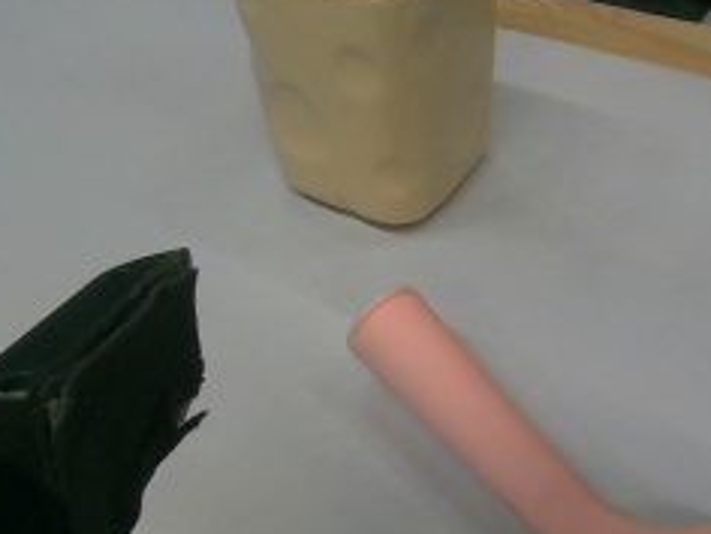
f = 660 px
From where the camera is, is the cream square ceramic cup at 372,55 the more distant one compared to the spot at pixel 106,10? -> No
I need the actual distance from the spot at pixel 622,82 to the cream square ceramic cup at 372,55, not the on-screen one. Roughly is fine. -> 19 cm
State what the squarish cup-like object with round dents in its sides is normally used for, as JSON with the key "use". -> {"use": "holding things"}
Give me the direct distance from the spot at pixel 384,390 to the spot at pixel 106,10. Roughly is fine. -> 38 cm
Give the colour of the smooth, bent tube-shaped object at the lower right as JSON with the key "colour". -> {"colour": "pink"}
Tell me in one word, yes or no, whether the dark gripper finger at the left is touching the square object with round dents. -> No
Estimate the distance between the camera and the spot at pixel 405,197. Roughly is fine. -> 27 cm
